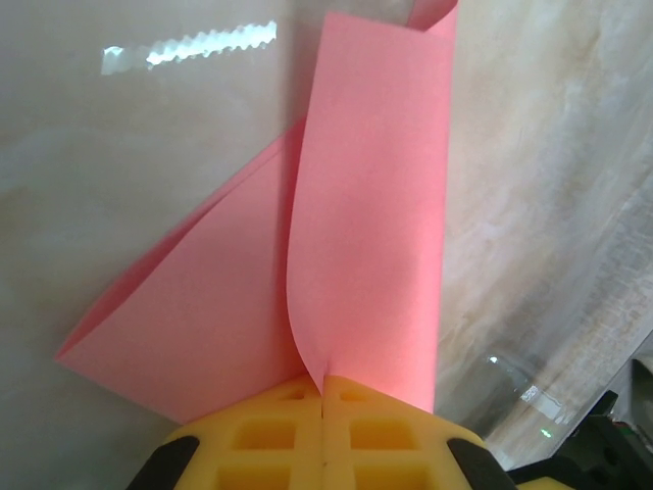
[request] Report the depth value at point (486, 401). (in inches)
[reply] 7.3 inches
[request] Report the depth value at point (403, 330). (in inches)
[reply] 3.6 inches
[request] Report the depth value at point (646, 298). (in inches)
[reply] 13.7 inches
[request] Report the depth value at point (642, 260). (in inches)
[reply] 10.7 inches
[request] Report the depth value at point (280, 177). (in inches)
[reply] 2.5 inches
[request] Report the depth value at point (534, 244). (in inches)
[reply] 5.6 inches
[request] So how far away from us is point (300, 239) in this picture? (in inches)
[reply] 2.7 inches
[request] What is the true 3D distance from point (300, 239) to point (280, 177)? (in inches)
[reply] 0.5 inches
